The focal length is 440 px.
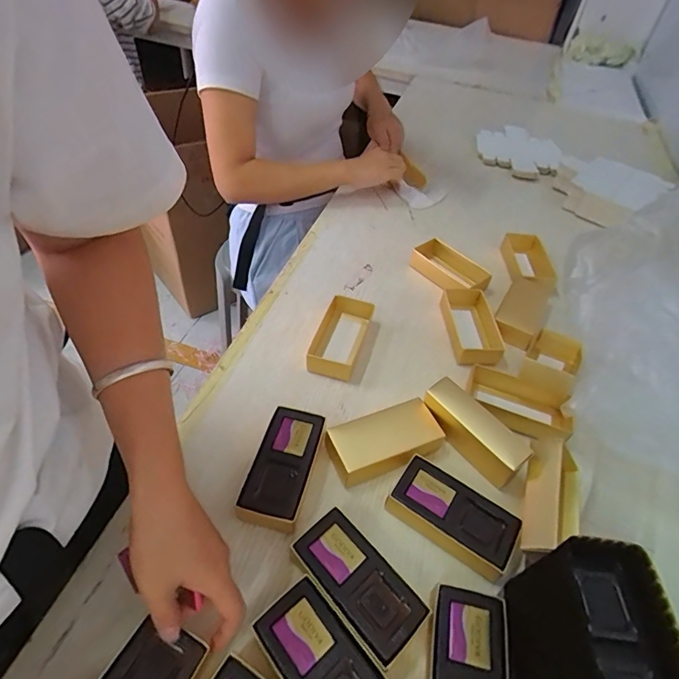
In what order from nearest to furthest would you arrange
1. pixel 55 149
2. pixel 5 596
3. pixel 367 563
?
pixel 55 149 → pixel 5 596 → pixel 367 563

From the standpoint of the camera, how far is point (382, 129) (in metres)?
0.92

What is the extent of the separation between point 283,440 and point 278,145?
573 millimetres

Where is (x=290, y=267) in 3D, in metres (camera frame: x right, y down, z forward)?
(-0.076, -0.112, 0.672)

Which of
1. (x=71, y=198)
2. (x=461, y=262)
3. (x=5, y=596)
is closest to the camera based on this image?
(x=71, y=198)

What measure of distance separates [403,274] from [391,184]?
0.28 meters

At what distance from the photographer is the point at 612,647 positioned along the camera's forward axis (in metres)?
0.26

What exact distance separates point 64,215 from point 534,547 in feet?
1.36

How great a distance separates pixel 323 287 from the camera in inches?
25.61

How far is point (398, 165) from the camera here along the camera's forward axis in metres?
0.80

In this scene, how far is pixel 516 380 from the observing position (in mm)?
524

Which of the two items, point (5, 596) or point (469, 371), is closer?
point (5, 596)

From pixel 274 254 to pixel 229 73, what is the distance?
0.34 meters

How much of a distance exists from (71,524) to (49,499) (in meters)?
0.03

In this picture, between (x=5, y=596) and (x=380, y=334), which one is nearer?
(x=5, y=596)

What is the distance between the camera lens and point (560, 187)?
0.86 metres

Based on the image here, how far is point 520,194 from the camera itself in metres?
0.94

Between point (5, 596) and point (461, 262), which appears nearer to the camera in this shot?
point (5, 596)

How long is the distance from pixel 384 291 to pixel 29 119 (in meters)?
0.51

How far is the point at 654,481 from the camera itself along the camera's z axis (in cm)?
43.1

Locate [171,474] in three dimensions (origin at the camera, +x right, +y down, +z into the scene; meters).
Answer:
(-0.115, 0.093, 0.300)

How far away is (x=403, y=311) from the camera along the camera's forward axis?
625mm

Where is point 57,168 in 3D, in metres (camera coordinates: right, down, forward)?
(-0.136, -0.083, 0.210)
